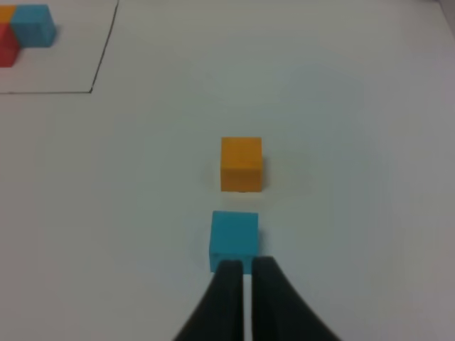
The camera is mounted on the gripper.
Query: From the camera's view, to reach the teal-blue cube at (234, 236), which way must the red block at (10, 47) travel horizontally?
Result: right
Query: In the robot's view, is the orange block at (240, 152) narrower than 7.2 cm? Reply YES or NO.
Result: YES
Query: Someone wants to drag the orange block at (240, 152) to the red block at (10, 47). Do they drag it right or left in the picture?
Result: left
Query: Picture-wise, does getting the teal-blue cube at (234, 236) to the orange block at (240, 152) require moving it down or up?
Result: up
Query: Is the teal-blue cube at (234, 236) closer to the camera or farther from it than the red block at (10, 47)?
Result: closer
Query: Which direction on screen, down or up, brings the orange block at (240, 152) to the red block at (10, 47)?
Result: up
